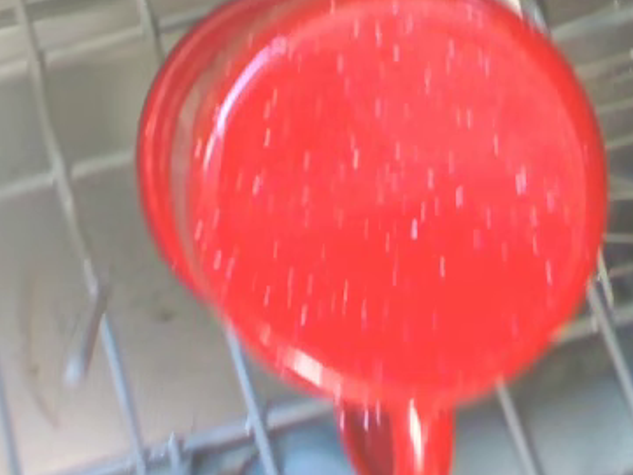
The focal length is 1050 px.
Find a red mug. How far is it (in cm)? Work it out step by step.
Location: (393, 197)
Opposite edges: (237, 332), (555, 48)
Span in the image = sqrt((555 - 237)^2 + (332 - 48)^2) = 426 px
Physical span ≈ 7.8 cm
Depth = focal length * physical span / span in the image = 1050 * 7.8 / 426 = 19.2 cm
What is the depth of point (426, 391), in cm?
19.2
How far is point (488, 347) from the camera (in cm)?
19.3
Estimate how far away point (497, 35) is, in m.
0.19
